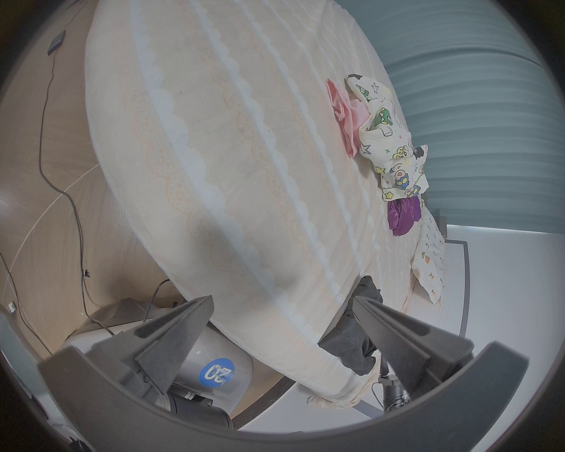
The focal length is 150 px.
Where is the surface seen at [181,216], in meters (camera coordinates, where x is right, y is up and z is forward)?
(-0.072, 0.007, 0.099)

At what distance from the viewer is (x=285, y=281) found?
158 millimetres

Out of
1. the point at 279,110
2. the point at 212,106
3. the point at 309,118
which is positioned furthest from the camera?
the point at 309,118

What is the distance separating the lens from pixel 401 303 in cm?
68.3

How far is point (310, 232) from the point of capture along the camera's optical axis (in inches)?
7.01

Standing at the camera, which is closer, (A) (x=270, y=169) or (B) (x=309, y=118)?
(A) (x=270, y=169)

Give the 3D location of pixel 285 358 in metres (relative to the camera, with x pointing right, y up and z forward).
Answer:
(0.006, -0.188, 0.174)

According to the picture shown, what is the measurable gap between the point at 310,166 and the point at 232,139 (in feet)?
0.31

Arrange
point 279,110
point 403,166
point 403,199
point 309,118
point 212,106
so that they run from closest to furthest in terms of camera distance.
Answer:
1. point 212,106
2. point 279,110
3. point 309,118
4. point 403,166
5. point 403,199

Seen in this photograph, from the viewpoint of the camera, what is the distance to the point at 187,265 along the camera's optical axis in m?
0.11

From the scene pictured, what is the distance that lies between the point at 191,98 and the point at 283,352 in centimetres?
29.3

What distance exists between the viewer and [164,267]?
10.1 cm

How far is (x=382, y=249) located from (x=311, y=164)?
0.30m

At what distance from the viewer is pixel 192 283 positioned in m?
0.11

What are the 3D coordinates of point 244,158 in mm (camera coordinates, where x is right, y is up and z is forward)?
(-31, 58, 123)

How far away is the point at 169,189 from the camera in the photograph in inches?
3.61

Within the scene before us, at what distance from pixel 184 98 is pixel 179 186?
0.07 metres

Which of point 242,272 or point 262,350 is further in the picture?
point 262,350

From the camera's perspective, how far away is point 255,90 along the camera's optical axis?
0.12 metres

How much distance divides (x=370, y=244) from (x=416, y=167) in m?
0.21

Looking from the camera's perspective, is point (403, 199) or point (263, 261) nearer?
point (263, 261)

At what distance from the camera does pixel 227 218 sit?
0.12 m

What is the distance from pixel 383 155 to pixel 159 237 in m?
0.30
